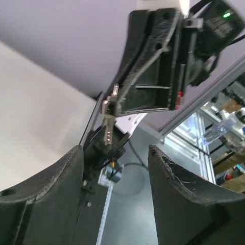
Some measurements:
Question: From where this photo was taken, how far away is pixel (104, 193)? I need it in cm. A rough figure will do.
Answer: 58 cm

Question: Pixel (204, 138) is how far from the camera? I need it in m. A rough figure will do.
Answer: 1.12 m

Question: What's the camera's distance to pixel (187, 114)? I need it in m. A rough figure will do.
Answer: 0.83 m

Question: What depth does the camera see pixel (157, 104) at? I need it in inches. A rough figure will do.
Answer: 9 in

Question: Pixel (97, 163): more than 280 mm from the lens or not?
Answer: yep

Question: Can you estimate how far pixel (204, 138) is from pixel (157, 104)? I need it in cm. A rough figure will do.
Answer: 97 cm

